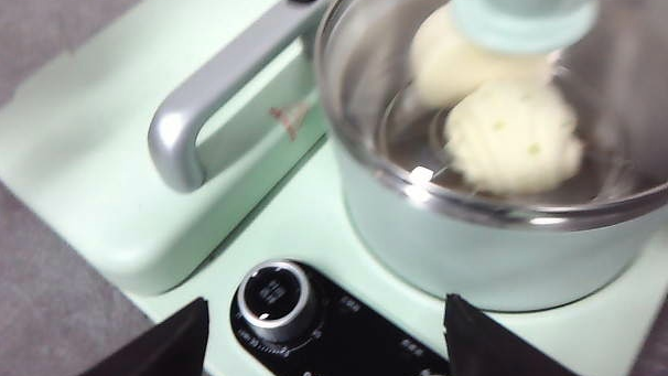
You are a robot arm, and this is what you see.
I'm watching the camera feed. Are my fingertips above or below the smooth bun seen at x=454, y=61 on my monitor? The fingertips appear below the smooth bun seen at x=454, y=61 in the 2D image.
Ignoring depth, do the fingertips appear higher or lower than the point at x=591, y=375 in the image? The fingertips are higher in the image.
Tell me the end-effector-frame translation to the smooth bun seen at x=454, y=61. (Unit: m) It's 0.059 m right, 0.046 m up and 0.132 m forward.
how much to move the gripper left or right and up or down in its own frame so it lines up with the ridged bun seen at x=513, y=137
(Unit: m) You'd move 0.075 m right and 0.021 m up.
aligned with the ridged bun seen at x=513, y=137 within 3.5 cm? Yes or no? no
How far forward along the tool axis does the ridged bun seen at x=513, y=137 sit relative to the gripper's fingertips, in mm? Around 90 mm to go.
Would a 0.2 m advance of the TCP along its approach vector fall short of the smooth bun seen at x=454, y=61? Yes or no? no
